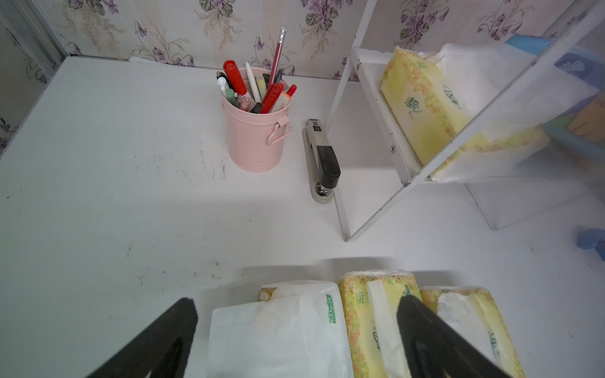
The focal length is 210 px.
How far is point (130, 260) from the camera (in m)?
0.260
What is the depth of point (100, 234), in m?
0.268
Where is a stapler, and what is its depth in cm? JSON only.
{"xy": [322, 167], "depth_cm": 31.2}
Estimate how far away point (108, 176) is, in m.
0.308
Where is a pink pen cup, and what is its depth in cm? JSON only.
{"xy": [257, 133], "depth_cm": 28.4}
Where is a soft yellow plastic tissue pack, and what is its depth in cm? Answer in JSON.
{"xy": [398, 281], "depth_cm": 25.9}
